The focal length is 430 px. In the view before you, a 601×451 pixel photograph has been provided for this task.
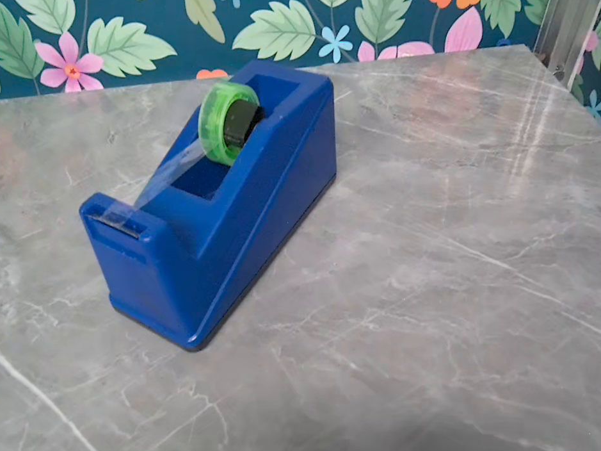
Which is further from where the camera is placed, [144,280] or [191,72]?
[191,72]

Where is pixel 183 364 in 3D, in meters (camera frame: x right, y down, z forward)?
(-0.057, 0.064, 0.205)

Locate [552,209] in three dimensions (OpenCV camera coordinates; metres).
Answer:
(0.158, -0.008, 0.274)

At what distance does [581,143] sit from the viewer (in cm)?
33.0

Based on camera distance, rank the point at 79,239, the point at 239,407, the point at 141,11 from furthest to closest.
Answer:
the point at 141,11, the point at 79,239, the point at 239,407

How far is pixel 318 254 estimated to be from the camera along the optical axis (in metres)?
0.252

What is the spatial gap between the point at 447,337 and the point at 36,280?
235mm

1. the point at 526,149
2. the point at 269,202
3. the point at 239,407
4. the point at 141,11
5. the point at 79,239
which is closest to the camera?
the point at 239,407

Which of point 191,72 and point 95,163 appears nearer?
point 95,163

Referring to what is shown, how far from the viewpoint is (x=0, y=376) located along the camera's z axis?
208 mm

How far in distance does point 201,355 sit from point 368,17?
324 millimetres

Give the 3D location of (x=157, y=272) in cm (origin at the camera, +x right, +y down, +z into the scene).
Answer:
(-6.1, 1.9, 18.2)

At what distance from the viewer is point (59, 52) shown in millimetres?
413

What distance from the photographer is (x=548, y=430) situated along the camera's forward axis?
17.6 centimetres

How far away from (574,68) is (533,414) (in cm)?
35.1

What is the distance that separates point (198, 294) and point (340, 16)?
30.1cm

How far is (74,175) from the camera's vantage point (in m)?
0.328

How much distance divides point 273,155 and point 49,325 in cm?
14.9

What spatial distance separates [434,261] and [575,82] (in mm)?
284

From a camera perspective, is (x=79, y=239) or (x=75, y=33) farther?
(x=75, y=33)

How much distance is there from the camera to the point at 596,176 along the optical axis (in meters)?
0.300

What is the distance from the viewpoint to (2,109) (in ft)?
1.354

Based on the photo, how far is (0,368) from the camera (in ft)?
0.693
